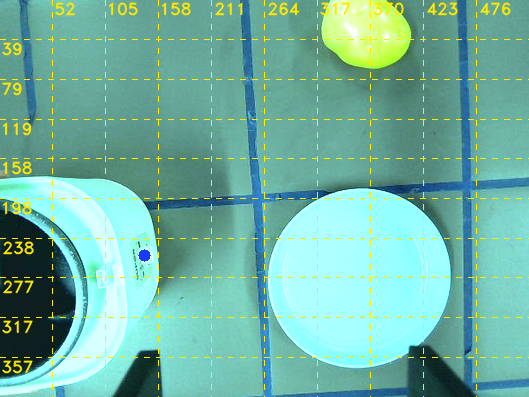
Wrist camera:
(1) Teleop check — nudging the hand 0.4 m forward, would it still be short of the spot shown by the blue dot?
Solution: no
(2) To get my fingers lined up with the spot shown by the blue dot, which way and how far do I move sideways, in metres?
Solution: 0.113 m left
